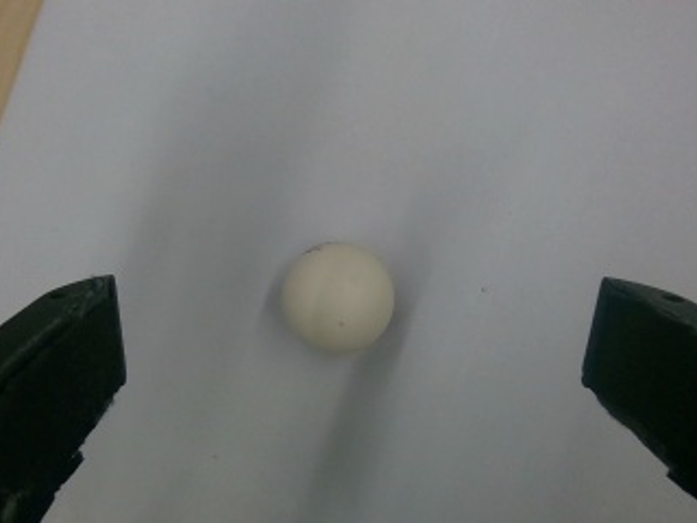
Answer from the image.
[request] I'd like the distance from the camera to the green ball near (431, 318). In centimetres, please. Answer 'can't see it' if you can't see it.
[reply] can't see it
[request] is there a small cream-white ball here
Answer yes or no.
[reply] yes
